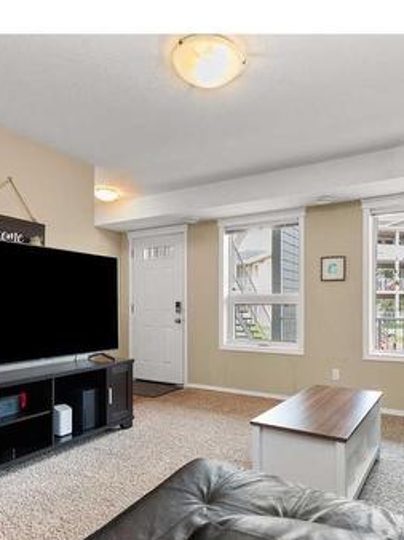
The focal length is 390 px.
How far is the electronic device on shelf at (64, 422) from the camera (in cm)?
277.7
